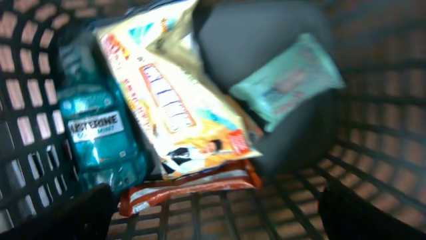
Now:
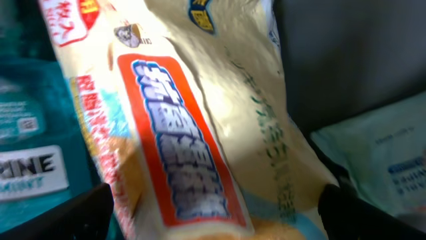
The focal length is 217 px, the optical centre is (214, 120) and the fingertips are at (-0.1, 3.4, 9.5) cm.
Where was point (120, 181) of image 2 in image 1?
[145, 117]
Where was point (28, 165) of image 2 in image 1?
[107, 120]
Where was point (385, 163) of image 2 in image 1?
[260, 93]
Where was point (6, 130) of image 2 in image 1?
[99, 104]
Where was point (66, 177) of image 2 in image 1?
[122, 125]
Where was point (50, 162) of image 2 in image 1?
[115, 118]
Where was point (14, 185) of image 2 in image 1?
[103, 129]
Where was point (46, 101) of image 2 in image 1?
[112, 92]
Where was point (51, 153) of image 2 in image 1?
[115, 114]
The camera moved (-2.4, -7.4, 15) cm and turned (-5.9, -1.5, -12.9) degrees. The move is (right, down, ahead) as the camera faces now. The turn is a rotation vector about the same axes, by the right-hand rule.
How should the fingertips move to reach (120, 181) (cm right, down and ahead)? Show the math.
Match in image 1: (145, 117)
Lens distortion: small
Without the rotation = (145, 117) rotated by (5.9, 1.5, 12.9) degrees = (155, 80)
Disparity in y = 80 - 181 = -101 px
Pixels from centre = 80 - 120 = -40 px
Depth = (focal length * move down - pixels from centre * move ahead) / disparity = (217 * (-7.4) - (-40) * 15) / (-101) = (-1605.8 - (-600)) / (-101) = -1005.8 / (-101) = 10.0 cm
Right of the camera = (x - centre x) * depth / focal length = (120 - 214) * 10.0 / 217 = -4.3 cm
Down from the camera = (y - centre y) * depth / focal length = (181 - 120) * 10.0 / 217 = 2.8 cm
From the fingertips = (right, down, depth) - fingertips = (-4.3, 2.8, 10.0) - (-0.1, 3.4, 9.5) = (-4.2, -0.6, 0.5) cm
Is that point where the fingertips would close? maybe
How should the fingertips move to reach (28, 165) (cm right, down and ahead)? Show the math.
Match in image 1: (107, 120)
Lens distortion: small
Without the rotation = (107, 120) rotated by (5.9, 1.5, 12.9) degrees = (118, 75)
Disparity in x = 118 - 28 = 90 px
Pixels from centre = 118 - 214 = -96 px
Depth = (focal length * move right - pixels from centre * move ahead) / disparity = (217 * (-2.4) - (-96) * 15) / 90 = (-520.8 - (-1440)) / 90 = 919.2 / 90 = 10.2 cm
Right of the camera: about -8.9 cm
Down from the camera: about 2.1 cm
From the fingertips = (right, down, depth) - fingertips = (-8.9, 2.1, 10.2) - (-0.1, 3.4, 9.5) = (-8.8, -1.3, 0.7) cm
Is that point where the fingertips would close? no
